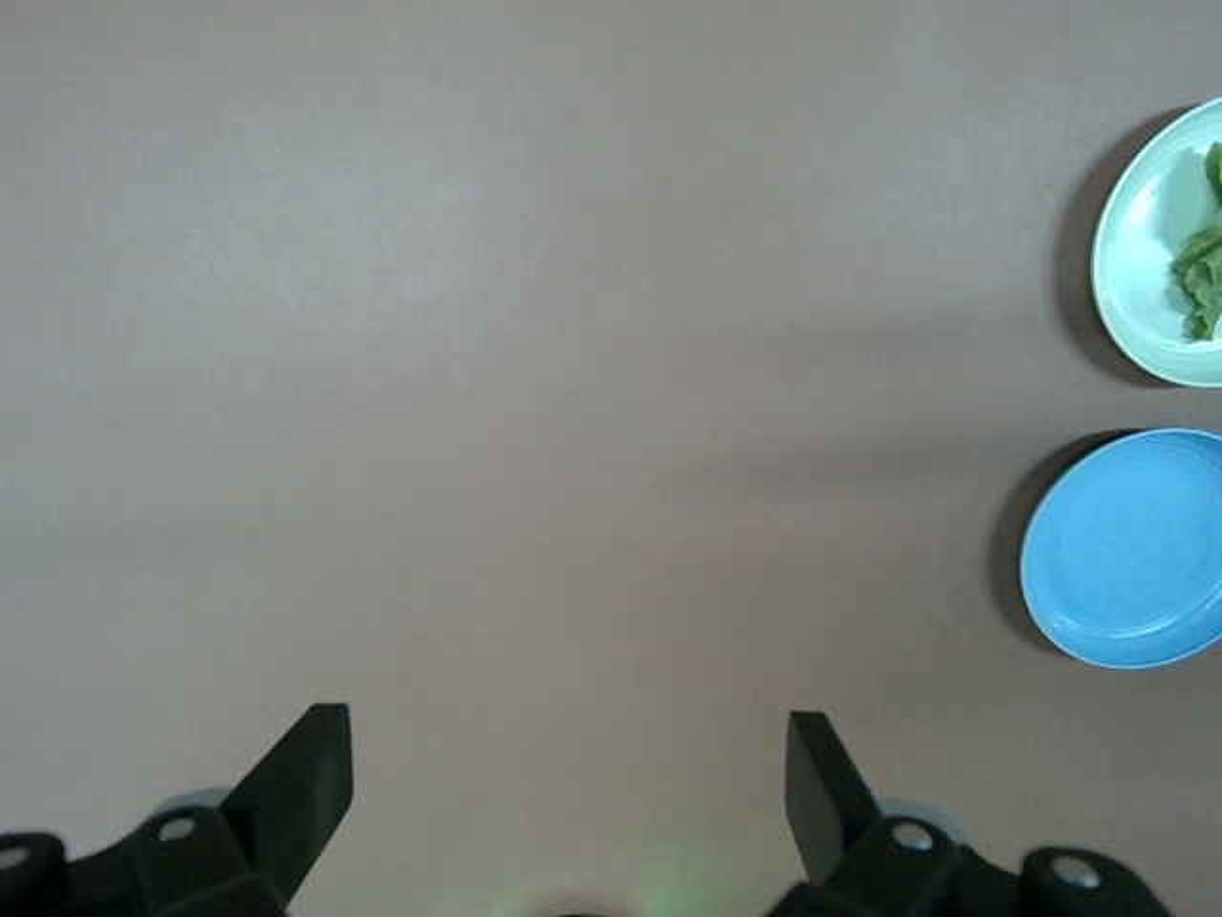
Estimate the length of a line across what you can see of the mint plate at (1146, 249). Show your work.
True size ≈ 16.2 cm
Edge pixels: (1156, 136), (1156, 373)
Apparent size = 373 - 136 = 237 px
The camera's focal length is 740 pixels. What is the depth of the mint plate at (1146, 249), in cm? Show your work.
Distance = focal length * true size / apparent size = 740 * 16.2 / 237 = 50.6 cm
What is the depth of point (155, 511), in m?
0.59
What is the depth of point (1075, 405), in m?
0.56
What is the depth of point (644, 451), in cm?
57.2
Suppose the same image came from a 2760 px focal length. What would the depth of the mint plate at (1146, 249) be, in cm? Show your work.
Distance = focal length * true size / apparent size = 2760 * 16.2 / 237 = 188.7 cm
